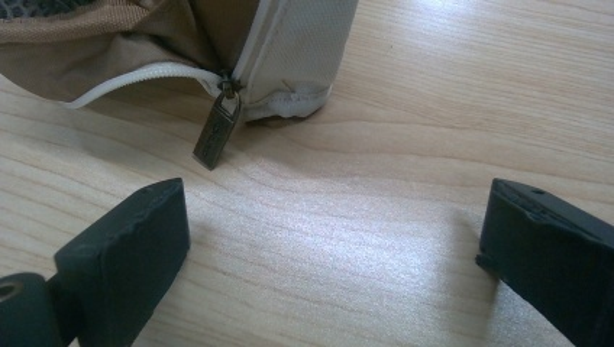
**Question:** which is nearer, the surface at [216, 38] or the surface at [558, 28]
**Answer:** It looks like the surface at [216, 38] is nearer.

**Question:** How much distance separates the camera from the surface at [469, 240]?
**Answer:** Roughly 10.0 centimeters.

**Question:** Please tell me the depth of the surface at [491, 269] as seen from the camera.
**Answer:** Roughly 9.5 centimeters.

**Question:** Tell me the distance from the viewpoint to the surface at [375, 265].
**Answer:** Roughly 9.6 centimeters.

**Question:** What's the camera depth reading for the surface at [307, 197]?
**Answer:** Approximately 10.6 centimeters.

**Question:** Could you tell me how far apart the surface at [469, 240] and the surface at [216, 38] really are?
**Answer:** Close to 9.8 centimeters.

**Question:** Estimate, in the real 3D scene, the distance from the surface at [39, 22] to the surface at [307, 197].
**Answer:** My estimate is 8.7 centimeters.

